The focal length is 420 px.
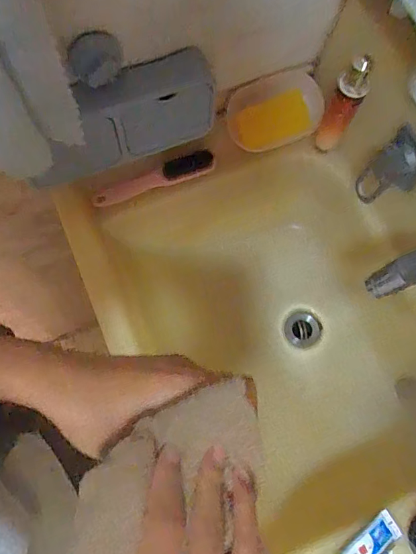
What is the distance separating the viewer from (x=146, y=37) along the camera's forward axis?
46.6cm

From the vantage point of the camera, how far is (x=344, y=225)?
2.226 ft

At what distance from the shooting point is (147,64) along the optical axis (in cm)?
48.2

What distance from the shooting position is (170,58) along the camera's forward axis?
486mm

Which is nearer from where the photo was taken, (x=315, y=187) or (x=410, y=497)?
(x=410, y=497)

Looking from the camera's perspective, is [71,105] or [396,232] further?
[396,232]

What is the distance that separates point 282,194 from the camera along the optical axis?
66.4cm

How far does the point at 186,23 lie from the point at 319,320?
48.1 cm

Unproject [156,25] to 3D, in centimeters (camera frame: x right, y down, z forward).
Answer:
(-5.7, -27.8, 46.3)

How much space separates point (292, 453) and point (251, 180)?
0.432 metres

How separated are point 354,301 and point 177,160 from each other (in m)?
0.366

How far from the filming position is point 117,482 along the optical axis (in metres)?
0.215

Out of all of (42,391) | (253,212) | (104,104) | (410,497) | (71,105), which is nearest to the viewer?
(42,391)

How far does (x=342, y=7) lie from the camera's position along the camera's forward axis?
0.522 m

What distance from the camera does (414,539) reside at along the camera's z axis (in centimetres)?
48.7

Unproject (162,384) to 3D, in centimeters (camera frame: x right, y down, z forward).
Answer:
(-2.9, 6.8, 26.5)

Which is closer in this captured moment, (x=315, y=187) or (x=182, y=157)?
(x=182, y=157)

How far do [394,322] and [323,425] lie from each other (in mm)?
199

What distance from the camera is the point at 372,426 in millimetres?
642

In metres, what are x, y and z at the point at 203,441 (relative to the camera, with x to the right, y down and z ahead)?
(-0.002, 0.094, 0.241)

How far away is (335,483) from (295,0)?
2.149 feet

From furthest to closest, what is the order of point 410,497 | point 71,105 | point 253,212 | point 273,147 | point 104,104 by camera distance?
point 253,212, point 273,147, point 410,497, point 104,104, point 71,105

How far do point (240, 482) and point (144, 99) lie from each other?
1.333 feet
